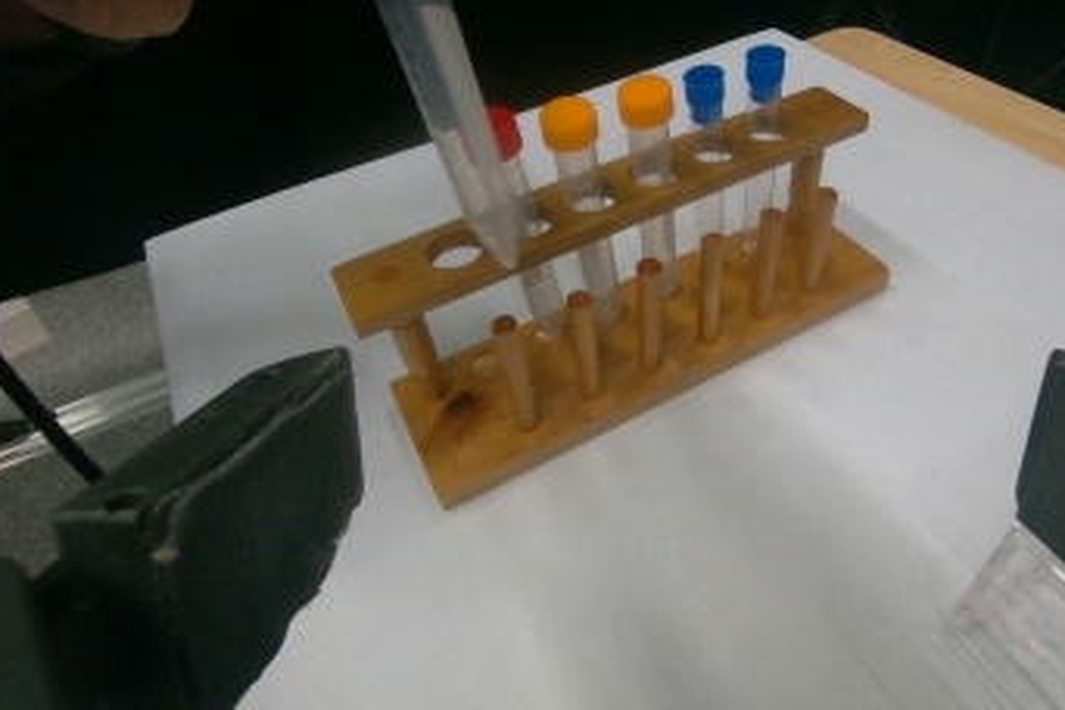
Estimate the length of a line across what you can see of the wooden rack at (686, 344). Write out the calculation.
Real size ≈ 22.6 cm
Edges: (393, 386), (818, 178)
Apparent size = sqrt((818 - 393)^2 + (386 - 178)^2) = 473 px
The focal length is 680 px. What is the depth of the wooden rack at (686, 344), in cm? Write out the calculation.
Distance from the camera = focal length * real size / apparent size = 680 * 22.6 / 473 = 32.5 cm
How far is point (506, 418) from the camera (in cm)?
28.8
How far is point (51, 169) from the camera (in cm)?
95.5
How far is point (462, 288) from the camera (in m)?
0.247
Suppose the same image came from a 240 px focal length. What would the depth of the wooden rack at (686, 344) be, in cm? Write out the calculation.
Distance from the camera = focal length * real size / apparent size = 240 * 22.6 / 473 = 11.5 cm
